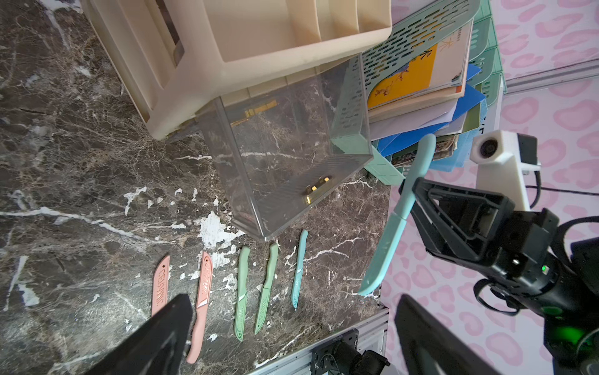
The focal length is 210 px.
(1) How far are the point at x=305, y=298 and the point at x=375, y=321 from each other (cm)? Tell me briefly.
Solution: Around 39 centimeters.
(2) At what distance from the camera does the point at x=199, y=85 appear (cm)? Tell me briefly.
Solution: About 12 centimeters from the camera.
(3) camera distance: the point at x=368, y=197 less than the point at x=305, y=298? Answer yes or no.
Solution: No.
